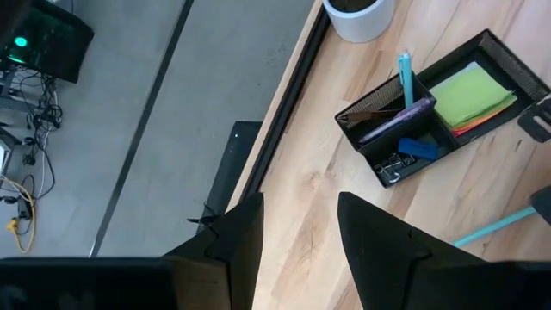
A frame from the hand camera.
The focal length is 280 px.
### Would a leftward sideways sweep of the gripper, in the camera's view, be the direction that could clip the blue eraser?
No.

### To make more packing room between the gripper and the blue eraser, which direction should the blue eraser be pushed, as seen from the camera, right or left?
Right.

